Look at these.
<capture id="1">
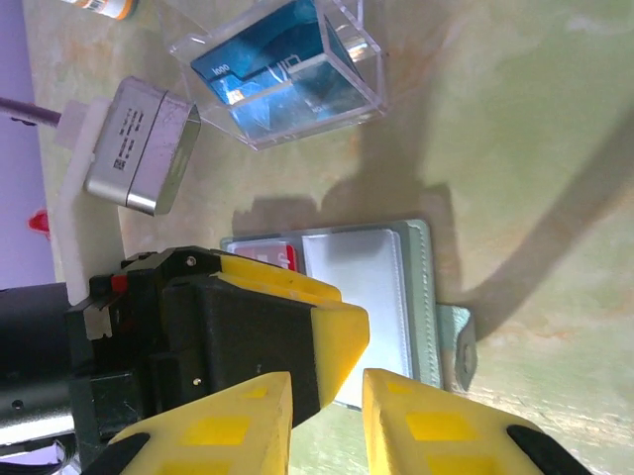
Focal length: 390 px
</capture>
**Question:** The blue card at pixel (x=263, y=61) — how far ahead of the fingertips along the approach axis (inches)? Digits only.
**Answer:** 5.7

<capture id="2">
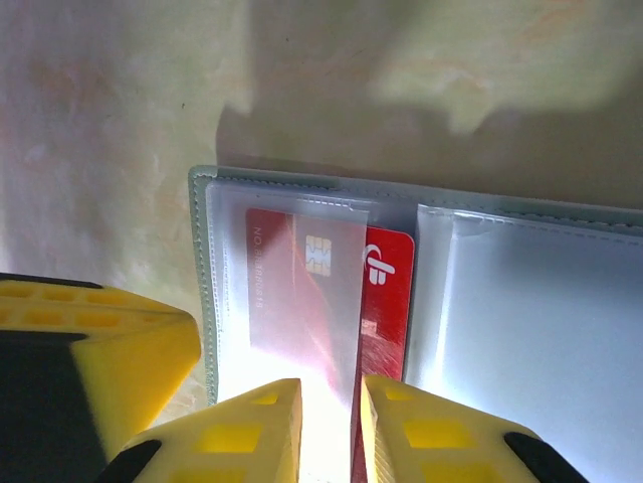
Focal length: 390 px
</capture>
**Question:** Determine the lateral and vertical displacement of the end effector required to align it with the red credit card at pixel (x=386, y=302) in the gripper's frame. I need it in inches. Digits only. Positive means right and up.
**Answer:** (0.6, 0.7)

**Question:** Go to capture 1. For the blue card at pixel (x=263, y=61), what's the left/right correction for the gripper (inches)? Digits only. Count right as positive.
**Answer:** -1.2

